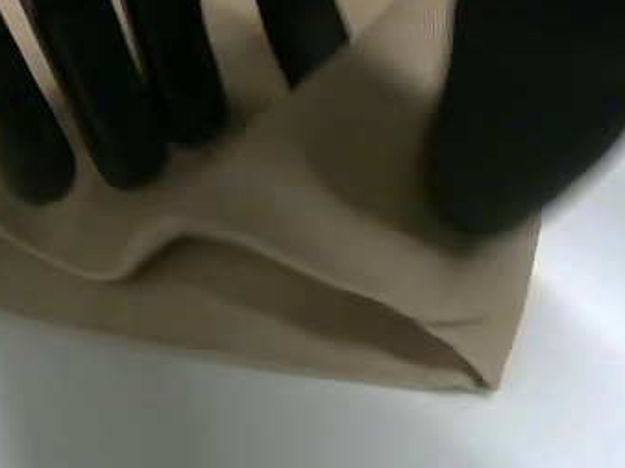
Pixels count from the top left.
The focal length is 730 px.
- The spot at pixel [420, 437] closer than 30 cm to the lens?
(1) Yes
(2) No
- 1
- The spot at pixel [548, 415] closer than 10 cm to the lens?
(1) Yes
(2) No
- 2
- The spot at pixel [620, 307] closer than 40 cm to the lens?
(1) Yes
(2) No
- 1
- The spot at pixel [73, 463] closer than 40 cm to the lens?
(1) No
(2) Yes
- 2
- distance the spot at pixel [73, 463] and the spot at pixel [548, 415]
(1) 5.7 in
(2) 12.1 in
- 1
